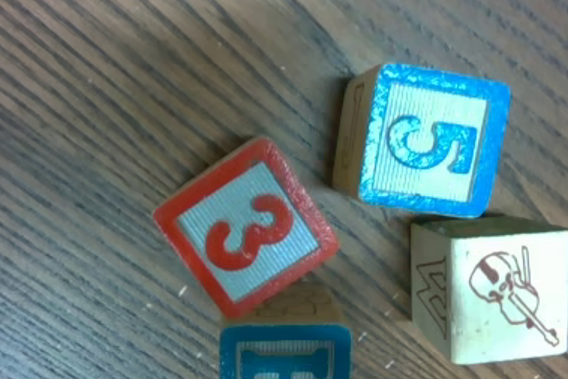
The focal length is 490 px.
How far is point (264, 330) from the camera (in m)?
0.107
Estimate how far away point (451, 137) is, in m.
0.104
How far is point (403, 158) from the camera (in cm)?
10.4
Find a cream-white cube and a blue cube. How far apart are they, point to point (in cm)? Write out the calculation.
Cream-white cube: pixel (490, 277), depth ≈ 11.2 cm
Blue cube: pixel (424, 116), depth ≈ 10.3 cm
Difference in the image plane ≈ 3.9 cm
Depth difference = 11.2 - 10.3 = 0.9 cm
Straight-line distance = √(difference in the image plane² + depth difference²) = √(3.9² + 0.9²) = 4.0 cm
